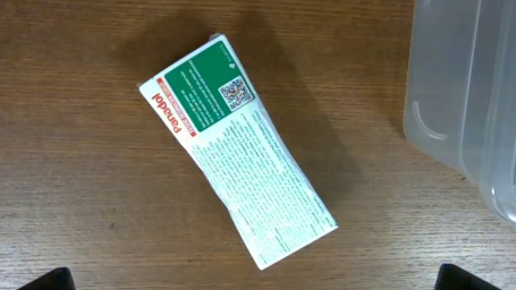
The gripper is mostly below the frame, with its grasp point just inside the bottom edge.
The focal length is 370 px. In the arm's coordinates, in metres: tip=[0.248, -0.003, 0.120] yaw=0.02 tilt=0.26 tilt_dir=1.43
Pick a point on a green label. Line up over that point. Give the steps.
Green label: pixel (208, 83)
Where the gripper would land: (248, 182)
Error right in the picture ≈ -0.020 m
Error up in the picture ≈ 0.051 m
Picture right, in the arm's axes = (cos(yaw), sin(yaw)) = (cos(0.02), sin(0.02)) = (1.000, 0.020)
Picture up, in the arm's axes = (-sin(yaw), cos(yaw)) = (-0.020, 1.000)
Move = error right × picture right + error up × picture up = -0.020 × (1.000, 0.020) + 0.051 × (-0.020, 1.000) = (-0.021, 0.051) m
Target = tip + move = (0.248, -0.003) + (-0.021, 0.051) = (0.227, 0.048) m
Distance to move = √((-0.021)² + 0.051²) = 0.055 m
Lined up to begin with (within 0.02 m)? 0.055 ≥ 0.02, so no
